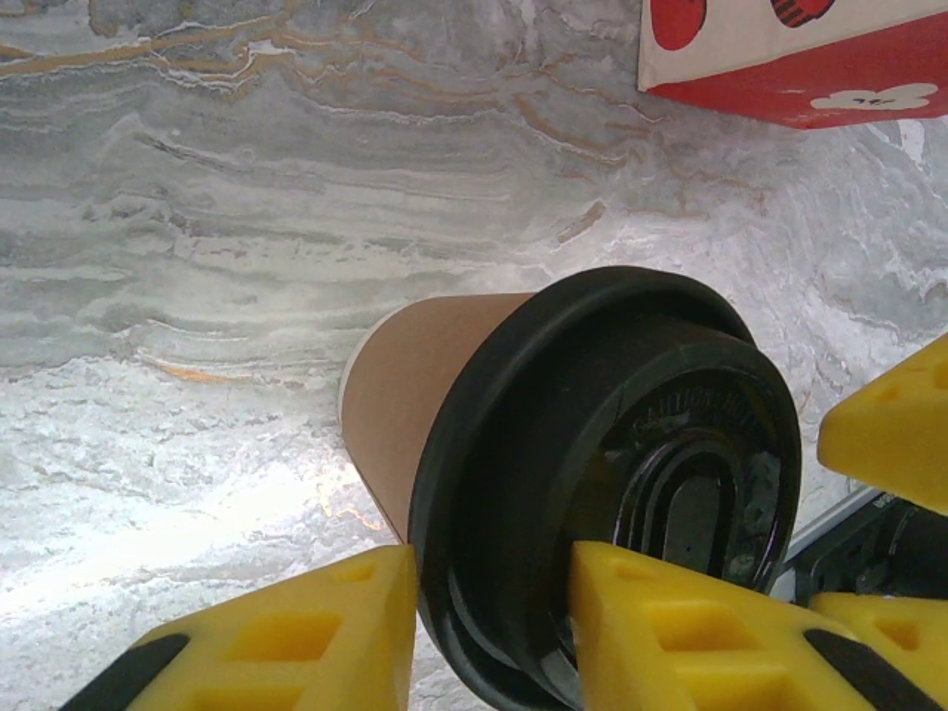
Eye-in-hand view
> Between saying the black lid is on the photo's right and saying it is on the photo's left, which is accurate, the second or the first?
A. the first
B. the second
A
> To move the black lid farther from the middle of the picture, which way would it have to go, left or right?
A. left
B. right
B
